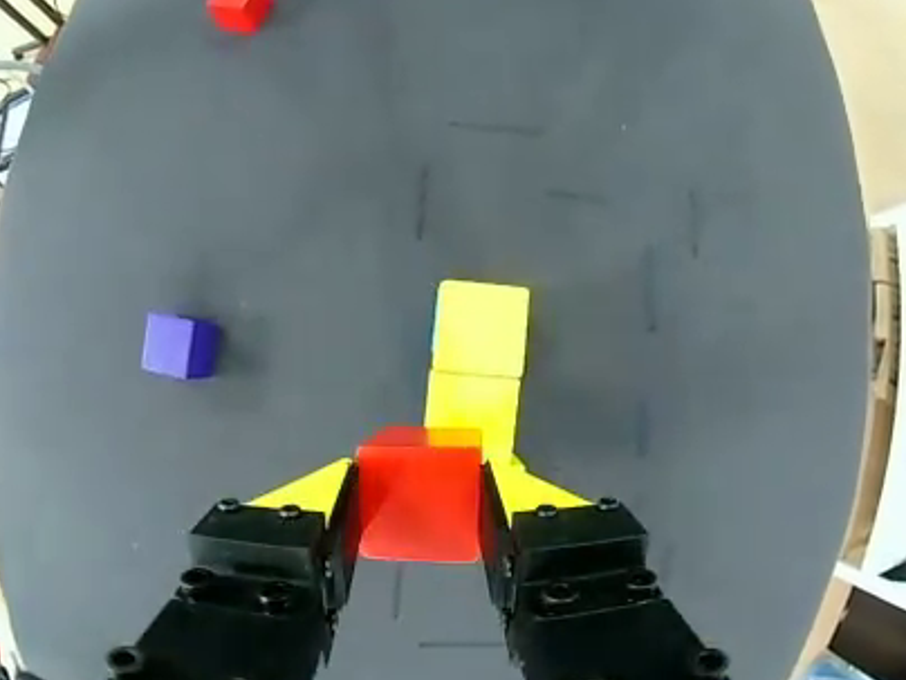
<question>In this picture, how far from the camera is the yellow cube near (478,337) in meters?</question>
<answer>0.154</answer>
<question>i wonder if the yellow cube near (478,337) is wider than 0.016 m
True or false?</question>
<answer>True.</answer>
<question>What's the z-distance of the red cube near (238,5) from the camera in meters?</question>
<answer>0.234</answer>
